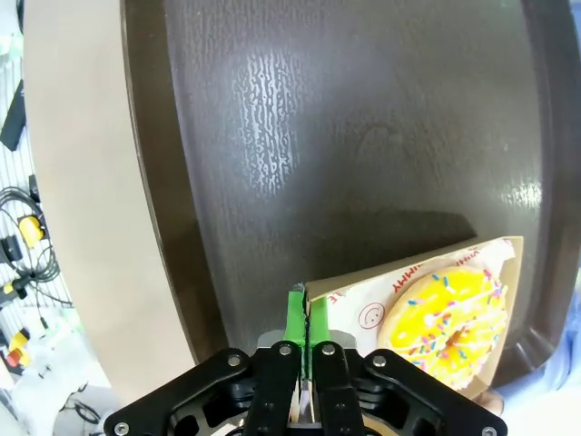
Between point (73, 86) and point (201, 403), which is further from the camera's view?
point (73, 86)

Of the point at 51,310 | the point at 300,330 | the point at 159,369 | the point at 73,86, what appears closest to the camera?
the point at 300,330

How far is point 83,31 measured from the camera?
1.106 ft

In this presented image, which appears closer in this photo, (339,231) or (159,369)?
(339,231)

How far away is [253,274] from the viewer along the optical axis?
21.1cm

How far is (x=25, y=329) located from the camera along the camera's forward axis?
2.162 ft

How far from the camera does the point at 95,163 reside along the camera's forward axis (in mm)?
395

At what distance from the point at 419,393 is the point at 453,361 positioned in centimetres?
11.3

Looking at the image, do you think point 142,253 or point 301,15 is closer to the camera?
point 301,15

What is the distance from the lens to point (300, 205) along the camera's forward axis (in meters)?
0.201

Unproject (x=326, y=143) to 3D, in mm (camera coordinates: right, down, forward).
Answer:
(21, -50, 192)

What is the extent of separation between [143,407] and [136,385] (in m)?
0.563

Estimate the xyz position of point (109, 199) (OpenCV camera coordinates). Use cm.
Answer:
(-25.5, -3.7, 41.0)

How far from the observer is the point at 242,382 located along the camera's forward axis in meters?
0.093

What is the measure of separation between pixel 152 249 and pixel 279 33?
351 mm

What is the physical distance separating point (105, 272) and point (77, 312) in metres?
0.116

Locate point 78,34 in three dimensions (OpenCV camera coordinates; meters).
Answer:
(-0.303, -0.273, 0.338)

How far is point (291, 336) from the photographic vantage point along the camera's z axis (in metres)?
0.114

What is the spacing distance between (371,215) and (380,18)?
129mm

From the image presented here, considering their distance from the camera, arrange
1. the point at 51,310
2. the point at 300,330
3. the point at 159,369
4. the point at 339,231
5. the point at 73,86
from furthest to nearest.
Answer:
the point at 51,310 > the point at 159,369 > the point at 73,86 > the point at 339,231 > the point at 300,330

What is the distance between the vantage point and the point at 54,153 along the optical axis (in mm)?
390

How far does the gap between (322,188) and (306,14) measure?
11.0 centimetres

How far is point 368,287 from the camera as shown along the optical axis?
161 millimetres
